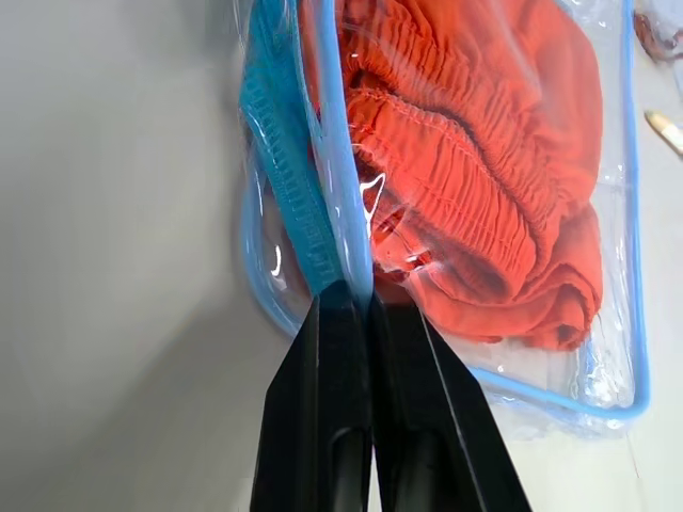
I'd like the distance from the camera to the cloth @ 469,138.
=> Around 4.8 inches.
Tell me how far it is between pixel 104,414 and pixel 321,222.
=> approx 2.6 inches
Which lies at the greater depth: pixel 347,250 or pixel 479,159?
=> Pixel 479,159 lies farther out.
